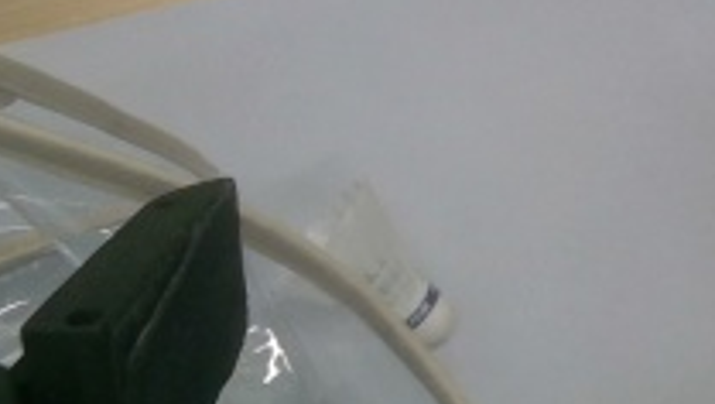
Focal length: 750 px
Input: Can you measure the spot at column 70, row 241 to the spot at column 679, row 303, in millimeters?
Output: They're about 310 millimeters apart.
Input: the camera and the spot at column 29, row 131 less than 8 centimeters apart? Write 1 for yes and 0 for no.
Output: 0
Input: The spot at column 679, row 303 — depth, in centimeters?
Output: Looks like 39.4 centimeters.
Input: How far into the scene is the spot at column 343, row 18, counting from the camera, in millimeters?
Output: That's 428 millimeters.
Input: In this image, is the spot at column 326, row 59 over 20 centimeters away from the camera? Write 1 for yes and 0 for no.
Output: 1
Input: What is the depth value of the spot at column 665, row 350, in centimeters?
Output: 38.1 centimeters or so.
